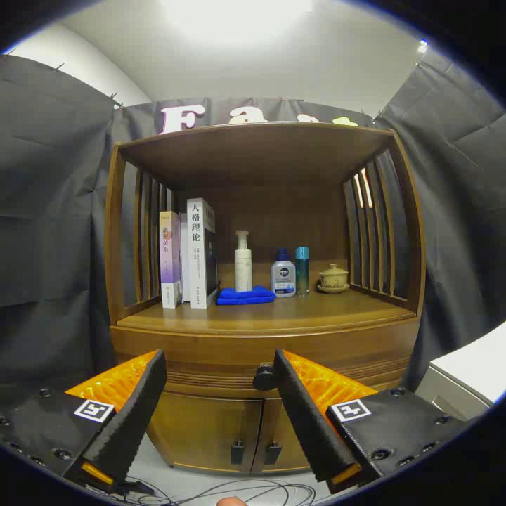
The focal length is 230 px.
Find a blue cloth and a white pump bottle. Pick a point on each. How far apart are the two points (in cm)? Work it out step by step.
Blue cloth: pixel (230, 297), depth ≈ 50.5 cm
White pump bottle: pixel (242, 254), depth ≈ 57.1 cm
Gap in the image plane ≈ 11.8 cm
Depth gap = 57.1 - 50.5 = 6.6 cm
Straight-line distance = sqrt(gap in the image plane^2 + depth gap^2) = sqrt(11.8^2 + 6.6^2) = 13.5 cm
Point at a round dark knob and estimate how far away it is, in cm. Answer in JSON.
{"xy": [264, 378], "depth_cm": 28.0}
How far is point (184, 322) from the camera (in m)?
0.375
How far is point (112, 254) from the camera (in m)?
0.371
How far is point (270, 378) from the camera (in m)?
0.278
